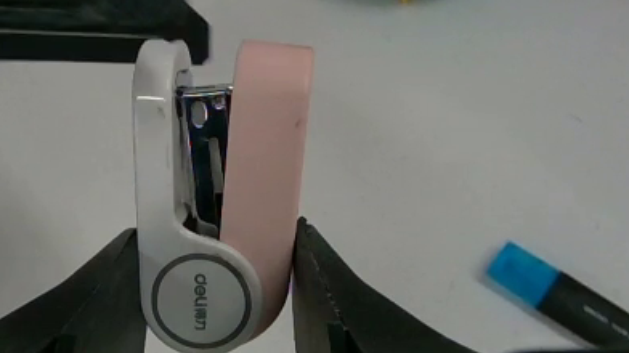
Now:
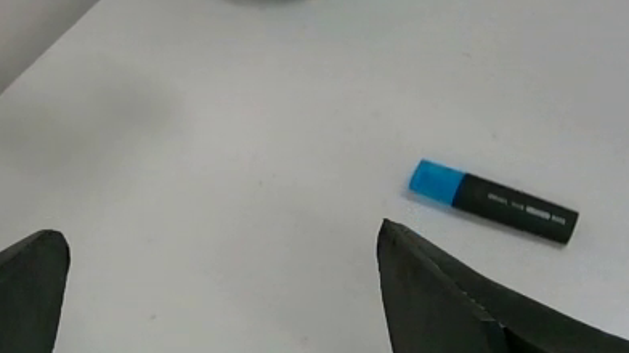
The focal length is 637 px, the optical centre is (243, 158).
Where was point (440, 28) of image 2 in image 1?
[549, 78]
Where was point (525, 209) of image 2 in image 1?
[628, 336]
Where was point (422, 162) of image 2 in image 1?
[509, 245]
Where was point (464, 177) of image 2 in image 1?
[558, 276]
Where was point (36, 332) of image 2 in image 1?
on the gripper
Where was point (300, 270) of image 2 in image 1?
hidden
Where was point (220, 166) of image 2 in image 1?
hidden
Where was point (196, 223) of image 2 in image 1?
hidden
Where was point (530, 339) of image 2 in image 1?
on the gripper
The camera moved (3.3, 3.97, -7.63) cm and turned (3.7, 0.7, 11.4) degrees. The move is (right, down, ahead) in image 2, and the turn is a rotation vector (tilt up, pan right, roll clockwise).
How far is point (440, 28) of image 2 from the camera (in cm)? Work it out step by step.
Match in image 1: (549, 78)
Lens distortion: small
Without the rotation = (549, 78) rotated by (-3.7, -0.7, -11.4) degrees = (519, 62)
Disparity in x = 519 - 440 = 79 px
Pixels from centre = 519 - 243 = 276 px
Depth = (focal length · move right - pixels from centre · move ahead) / disparity = (637 · 3.3 - 276 · (-7.63)) / 79 = (2102.1 - (-2105.88)) / 79 = 4207.98 / 79 = 53.3 cm
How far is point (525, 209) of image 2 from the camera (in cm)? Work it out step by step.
Match in image 1: (628, 336)
Lens distortion: small
Without the rotation = (628, 336) rotated by (-3.7, -0.7, -11.4) degrees = (655, 299)
Disparity in x = 655 - 525 = 130 px
Pixels from centre = 655 - 243 = 412 px
Depth = (focal length · move right - pixels from centre · move ahead) / disparity = (637 · 3.3 - 412 · (-7.63)) / 130 = (2102.1 - (-3143.56)) / 130 = 5245.66 / 130 = 40.4 cm
